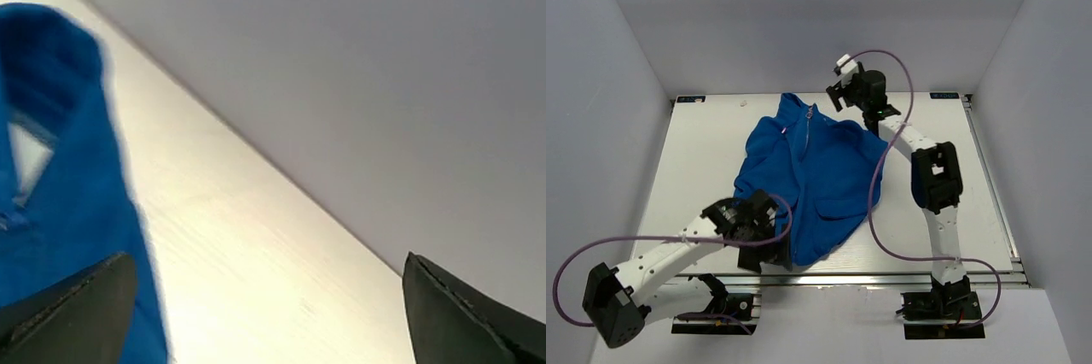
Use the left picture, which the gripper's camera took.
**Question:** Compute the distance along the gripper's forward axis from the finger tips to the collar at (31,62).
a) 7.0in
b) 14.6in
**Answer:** a) 7.0in

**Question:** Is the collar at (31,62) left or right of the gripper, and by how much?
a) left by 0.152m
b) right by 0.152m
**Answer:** a) left by 0.152m

